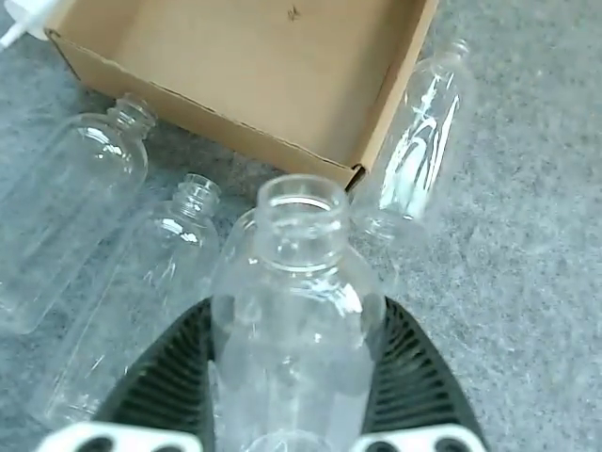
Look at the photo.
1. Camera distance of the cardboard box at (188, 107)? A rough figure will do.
19 centimeters
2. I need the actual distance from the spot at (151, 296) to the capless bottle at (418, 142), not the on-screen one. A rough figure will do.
16 centimeters
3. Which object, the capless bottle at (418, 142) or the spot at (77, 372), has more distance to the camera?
The capless bottle at (418, 142)
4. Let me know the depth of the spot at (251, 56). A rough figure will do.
24 centimeters
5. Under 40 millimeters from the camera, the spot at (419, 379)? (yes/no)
No
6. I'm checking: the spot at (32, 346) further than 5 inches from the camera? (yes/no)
Yes
